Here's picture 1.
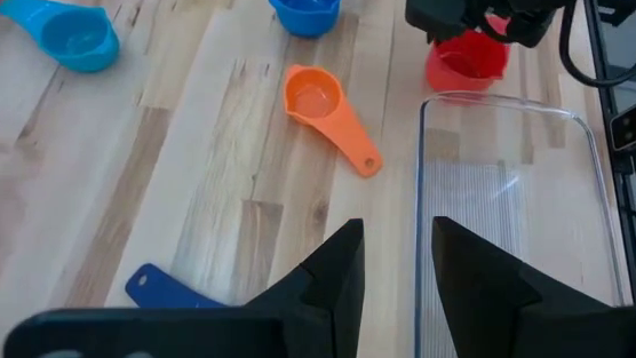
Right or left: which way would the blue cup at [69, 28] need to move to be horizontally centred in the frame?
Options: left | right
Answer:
right
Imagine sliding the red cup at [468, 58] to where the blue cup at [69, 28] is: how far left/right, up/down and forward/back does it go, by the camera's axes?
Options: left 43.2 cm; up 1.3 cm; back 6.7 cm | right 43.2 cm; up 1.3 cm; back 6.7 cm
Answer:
left 43.2 cm; up 1.3 cm; back 6.7 cm
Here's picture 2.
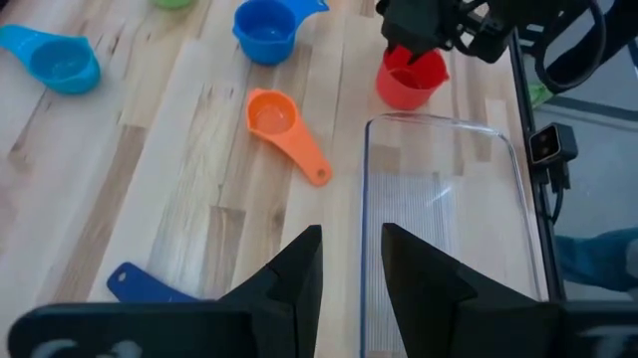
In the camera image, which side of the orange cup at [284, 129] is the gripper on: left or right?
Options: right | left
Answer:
right
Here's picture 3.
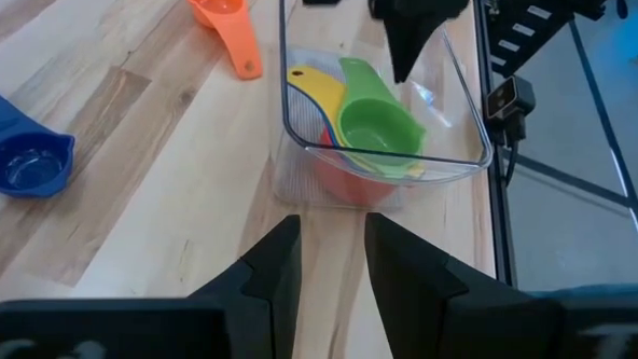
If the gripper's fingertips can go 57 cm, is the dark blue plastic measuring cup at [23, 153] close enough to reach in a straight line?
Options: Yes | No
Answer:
Yes
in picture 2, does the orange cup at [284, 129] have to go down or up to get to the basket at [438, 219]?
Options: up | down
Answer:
down
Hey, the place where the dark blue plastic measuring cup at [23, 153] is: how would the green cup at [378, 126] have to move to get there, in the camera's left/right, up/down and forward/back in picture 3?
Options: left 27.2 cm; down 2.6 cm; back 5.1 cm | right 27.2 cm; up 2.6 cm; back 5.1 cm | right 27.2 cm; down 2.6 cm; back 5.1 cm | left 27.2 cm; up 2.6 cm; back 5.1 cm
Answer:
left 27.2 cm; down 2.6 cm; back 5.1 cm
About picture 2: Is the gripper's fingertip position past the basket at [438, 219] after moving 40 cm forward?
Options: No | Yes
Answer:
Yes
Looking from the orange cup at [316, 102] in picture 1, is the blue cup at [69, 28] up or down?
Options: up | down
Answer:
up
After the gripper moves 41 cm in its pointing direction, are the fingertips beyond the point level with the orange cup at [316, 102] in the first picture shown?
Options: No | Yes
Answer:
Yes
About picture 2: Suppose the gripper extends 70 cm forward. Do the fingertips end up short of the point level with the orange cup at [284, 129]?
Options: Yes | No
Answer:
No
